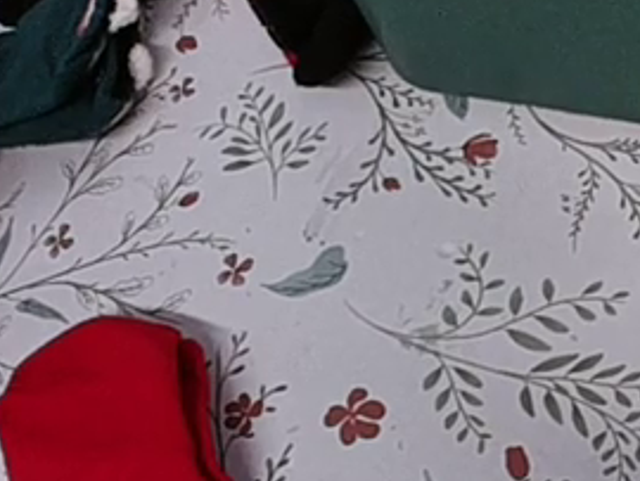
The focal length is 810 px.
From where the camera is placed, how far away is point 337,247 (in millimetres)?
253

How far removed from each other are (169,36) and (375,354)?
0.182 metres

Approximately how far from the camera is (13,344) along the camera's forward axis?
28.6 centimetres

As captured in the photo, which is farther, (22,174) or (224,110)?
(22,174)

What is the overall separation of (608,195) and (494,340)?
5.6cm

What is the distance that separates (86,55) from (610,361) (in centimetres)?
22.2

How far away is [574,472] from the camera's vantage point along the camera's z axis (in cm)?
19.3

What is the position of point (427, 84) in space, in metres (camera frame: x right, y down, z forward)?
(0.035, -0.053, 0.267)

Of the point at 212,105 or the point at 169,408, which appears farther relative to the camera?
the point at 212,105

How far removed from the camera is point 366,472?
0.702ft

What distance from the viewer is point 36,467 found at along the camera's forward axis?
0.239 m

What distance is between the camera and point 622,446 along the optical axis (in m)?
0.192

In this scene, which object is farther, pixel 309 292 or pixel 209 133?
pixel 209 133

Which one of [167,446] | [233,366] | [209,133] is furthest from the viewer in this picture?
[209,133]

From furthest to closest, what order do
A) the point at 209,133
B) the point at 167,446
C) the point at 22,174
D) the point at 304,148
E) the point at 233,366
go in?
the point at 22,174
the point at 209,133
the point at 304,148
the point at 233,366
the point at 167,446

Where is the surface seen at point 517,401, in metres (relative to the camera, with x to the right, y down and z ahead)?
(0.053, 0.043, 0.208)

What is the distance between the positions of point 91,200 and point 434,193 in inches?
5.37

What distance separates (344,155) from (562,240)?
81 mm

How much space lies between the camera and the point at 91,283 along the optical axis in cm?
28.5

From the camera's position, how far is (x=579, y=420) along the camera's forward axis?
7.86 inches

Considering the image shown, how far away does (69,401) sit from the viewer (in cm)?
24.6

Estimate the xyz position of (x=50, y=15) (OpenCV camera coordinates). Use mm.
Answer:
(-118, -98, 331)

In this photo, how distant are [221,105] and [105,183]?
54 mm
